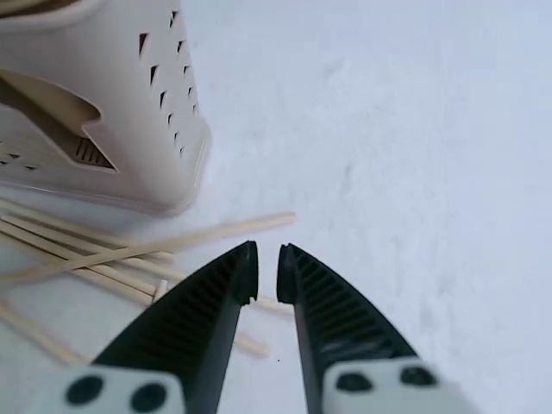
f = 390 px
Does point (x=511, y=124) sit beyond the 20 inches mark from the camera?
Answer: No.
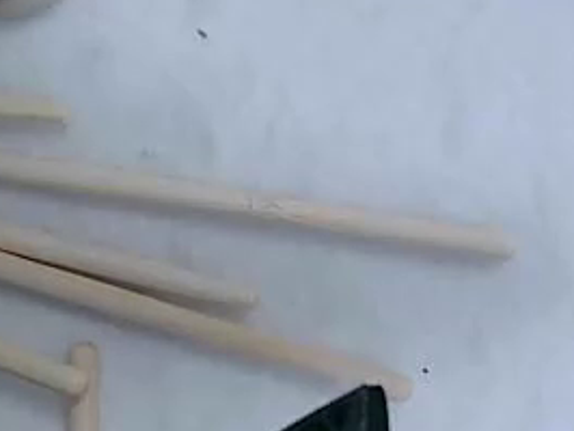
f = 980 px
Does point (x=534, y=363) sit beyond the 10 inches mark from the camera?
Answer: No.
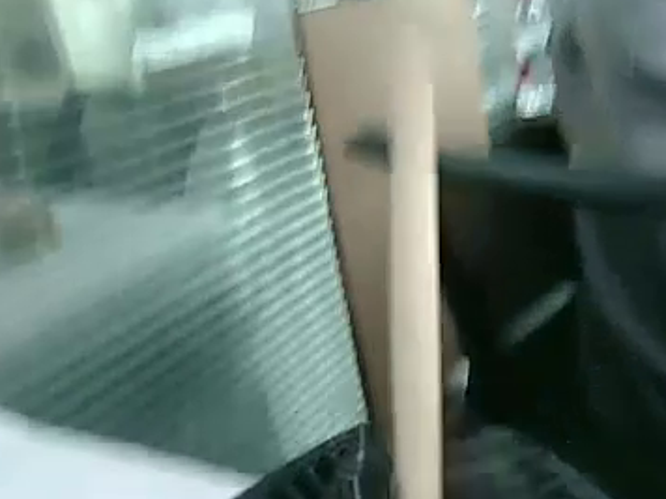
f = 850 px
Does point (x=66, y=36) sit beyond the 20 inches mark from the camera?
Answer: Yes.
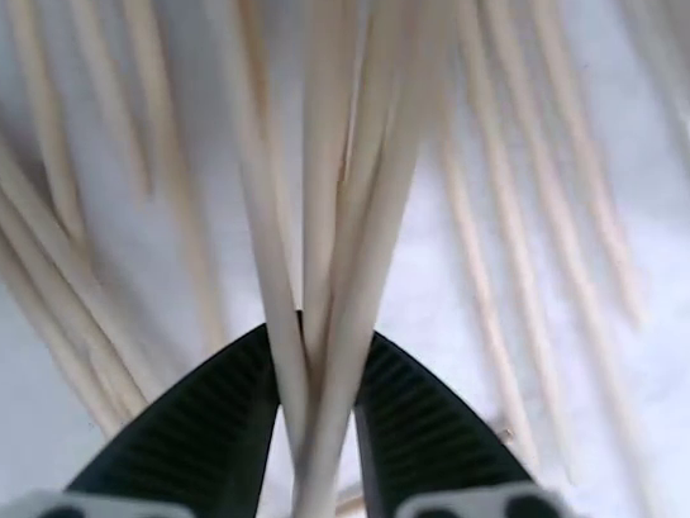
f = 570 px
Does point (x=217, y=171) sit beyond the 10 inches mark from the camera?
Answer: No.
